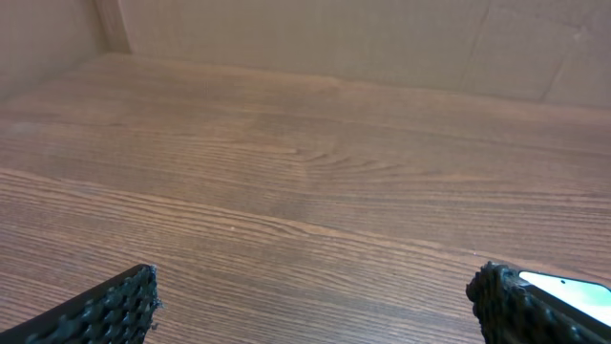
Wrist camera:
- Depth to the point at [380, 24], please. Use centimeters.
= 53
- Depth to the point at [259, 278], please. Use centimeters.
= 27
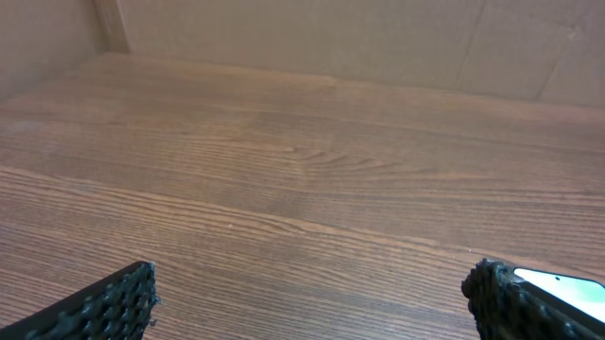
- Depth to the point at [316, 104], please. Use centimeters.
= 51
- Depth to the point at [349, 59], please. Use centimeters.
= 58
